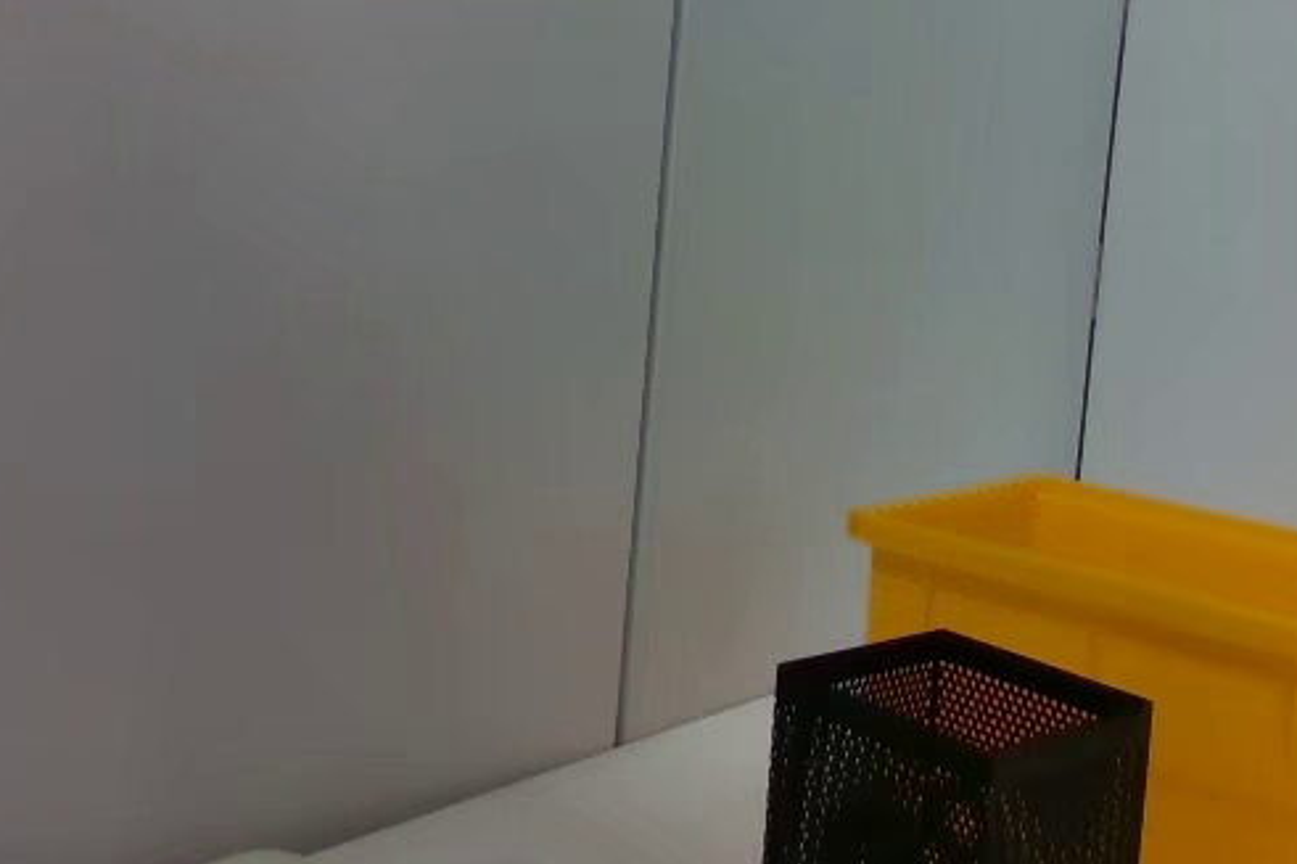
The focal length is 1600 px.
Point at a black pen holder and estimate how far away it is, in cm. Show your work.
Location: (954, 770)
Endpoints: (772, 758), (1147, 758)
Size in pixels = 1147 − 772 = 375 px
Actual size ≈ 9.7 cm
Distance from the camera = focal length × actual size ÷ size in pixels = 1600 × 9.7 ÷ 375 = 41.4 cm
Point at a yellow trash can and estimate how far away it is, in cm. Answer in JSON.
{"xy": [1232, 651], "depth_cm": 48.9}
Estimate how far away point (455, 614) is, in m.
0.588
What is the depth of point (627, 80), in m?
0.625
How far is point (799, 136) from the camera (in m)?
0.712
